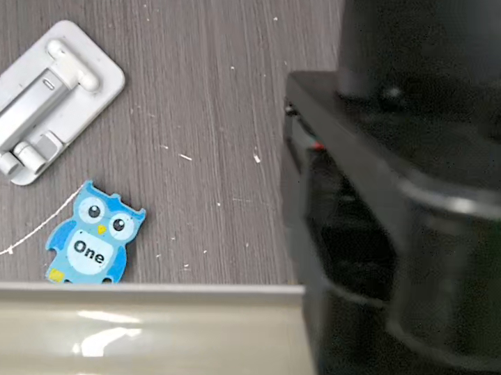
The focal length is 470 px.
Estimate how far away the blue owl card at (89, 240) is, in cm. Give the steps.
Physical span: about 5.2 cm
Opposite edges: (58, 225), (128, 260)
Span in the image = sqrt((128 - 58)^2 + (260 - 225)^2) = 78 px
Distance from the camera = focal length * physical span / span in the image = 470 * 5.2 / 78 = 31.3 cm
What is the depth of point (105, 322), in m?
0.09
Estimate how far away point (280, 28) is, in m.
0.40
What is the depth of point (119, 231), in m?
0.33
